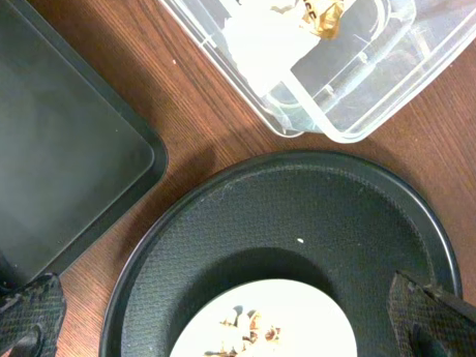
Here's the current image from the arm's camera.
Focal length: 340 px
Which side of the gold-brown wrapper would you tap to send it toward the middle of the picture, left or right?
right
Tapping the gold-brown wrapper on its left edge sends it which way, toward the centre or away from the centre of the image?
away from the centre
